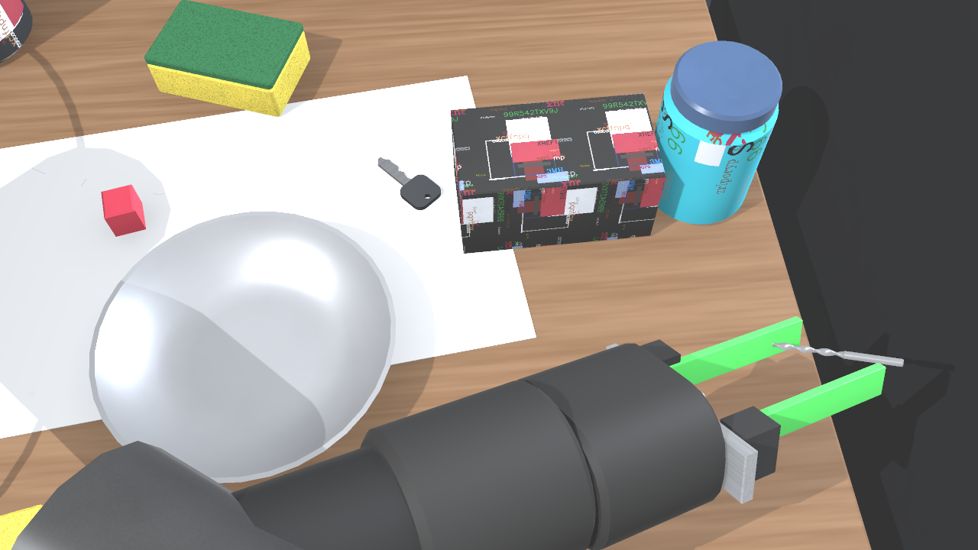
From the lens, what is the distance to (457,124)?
21.74 inches

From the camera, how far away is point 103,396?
498 mm

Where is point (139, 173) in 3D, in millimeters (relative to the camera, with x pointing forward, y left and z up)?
(615, 239, 70)

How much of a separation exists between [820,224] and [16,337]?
0.527 m

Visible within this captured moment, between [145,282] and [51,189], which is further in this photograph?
[51,189]

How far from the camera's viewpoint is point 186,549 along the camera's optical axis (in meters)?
0.255

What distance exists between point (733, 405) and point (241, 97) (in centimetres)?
38.9

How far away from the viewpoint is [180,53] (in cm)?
62.5

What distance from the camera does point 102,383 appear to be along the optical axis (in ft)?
1.651

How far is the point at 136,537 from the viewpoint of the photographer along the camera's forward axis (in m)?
0.254

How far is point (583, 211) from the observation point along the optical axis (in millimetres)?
554

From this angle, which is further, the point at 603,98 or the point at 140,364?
the point at 603,98

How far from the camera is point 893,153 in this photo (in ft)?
1.679

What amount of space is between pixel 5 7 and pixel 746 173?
0.529 m

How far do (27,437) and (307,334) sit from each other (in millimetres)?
168

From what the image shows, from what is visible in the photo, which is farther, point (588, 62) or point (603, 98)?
point (588, 62)

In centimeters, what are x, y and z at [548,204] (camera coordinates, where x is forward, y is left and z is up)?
(54.3, -3.6, 4.3)
